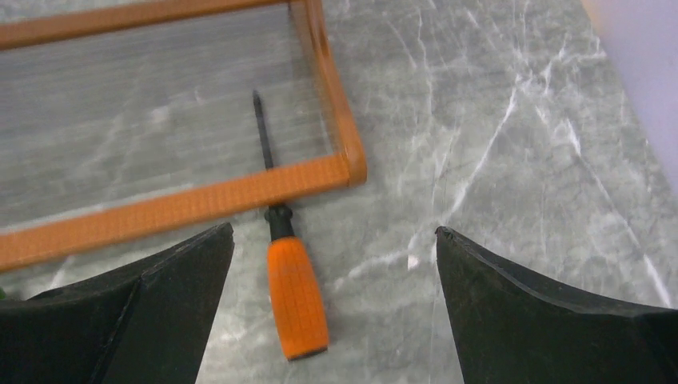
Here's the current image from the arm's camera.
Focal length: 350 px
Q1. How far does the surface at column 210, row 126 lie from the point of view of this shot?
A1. Approximately 24.8 cm.

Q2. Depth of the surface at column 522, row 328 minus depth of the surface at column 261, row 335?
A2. Approximately -12.2 cm.

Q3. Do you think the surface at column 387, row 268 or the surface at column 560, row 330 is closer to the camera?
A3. The surface at column 560, row 330.

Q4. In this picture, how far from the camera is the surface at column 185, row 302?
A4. Approximately 10.8 cm.

